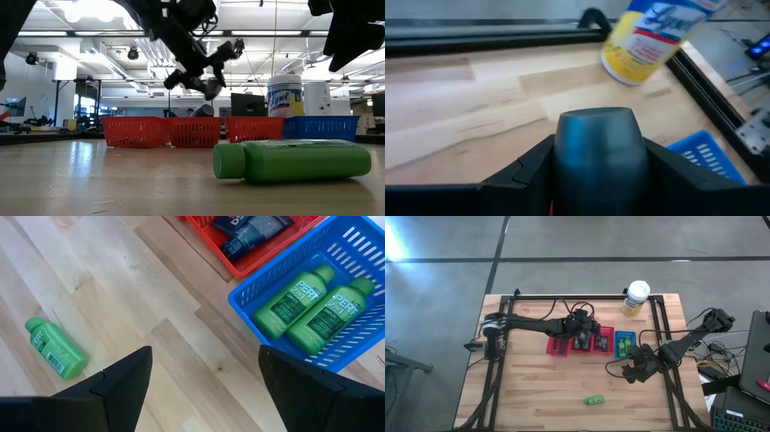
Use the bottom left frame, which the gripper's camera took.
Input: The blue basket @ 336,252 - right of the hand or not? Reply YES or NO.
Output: YES.
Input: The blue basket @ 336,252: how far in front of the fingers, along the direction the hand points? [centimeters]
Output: 14.5 centimeters.
